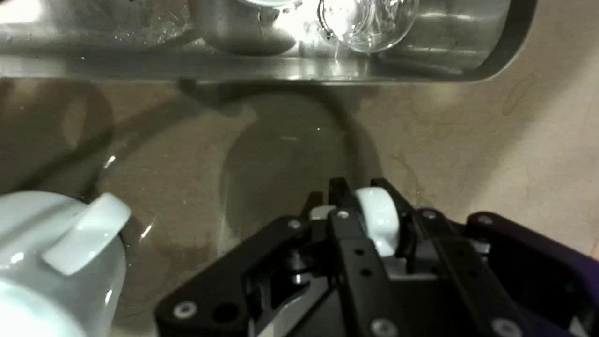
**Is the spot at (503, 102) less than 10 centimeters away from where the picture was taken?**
No.

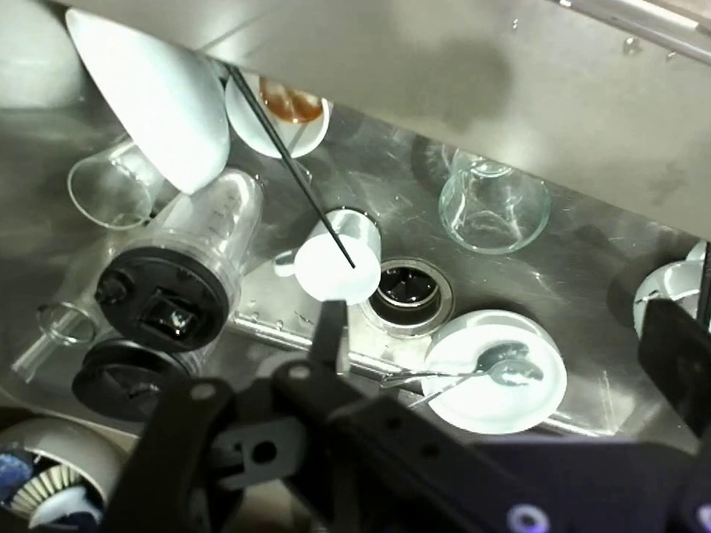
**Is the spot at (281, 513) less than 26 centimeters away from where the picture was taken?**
No.

